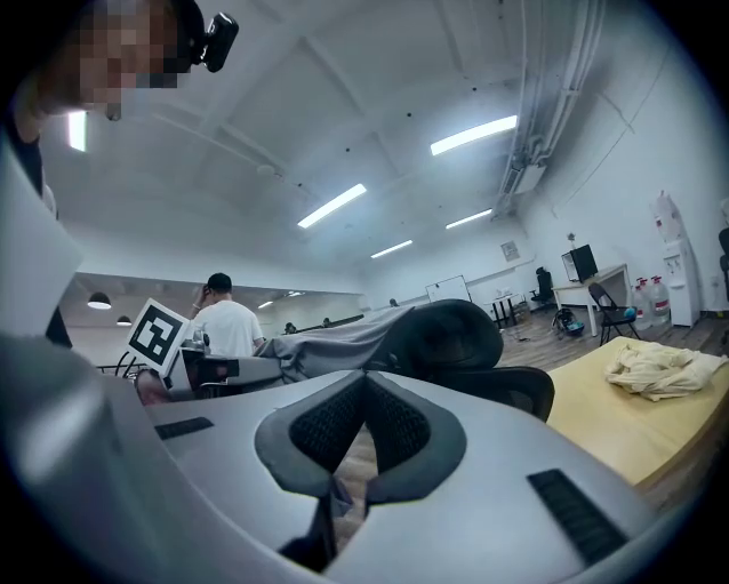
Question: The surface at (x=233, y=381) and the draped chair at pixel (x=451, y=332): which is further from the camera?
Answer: the draped chair at pixel (x=451, y=332)

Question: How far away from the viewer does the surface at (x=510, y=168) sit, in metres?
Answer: 2.094 m

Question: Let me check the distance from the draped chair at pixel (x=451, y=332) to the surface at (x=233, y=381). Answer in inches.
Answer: 14.6 in

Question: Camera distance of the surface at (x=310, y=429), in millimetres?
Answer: 62 mm

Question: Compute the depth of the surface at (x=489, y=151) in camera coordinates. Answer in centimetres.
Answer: 217.2 cm

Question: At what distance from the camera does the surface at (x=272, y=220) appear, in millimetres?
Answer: 3273 mm

